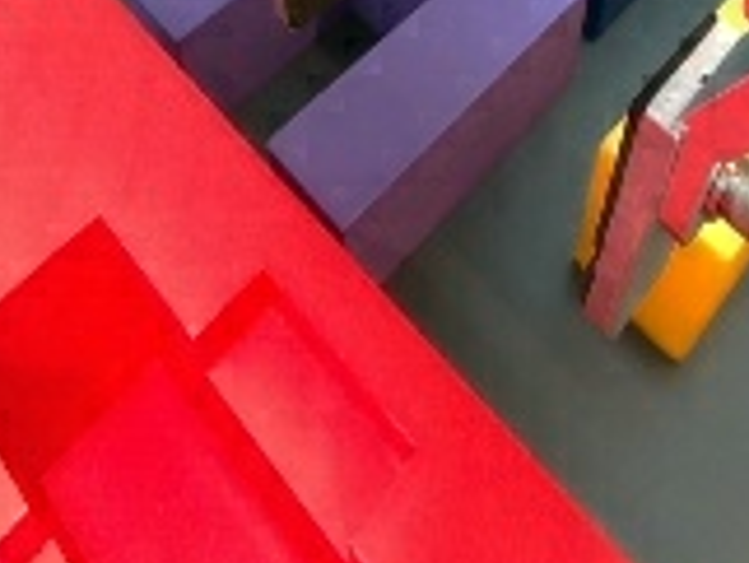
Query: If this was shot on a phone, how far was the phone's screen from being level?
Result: about 33 deg
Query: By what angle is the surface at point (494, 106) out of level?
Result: about 89 deg
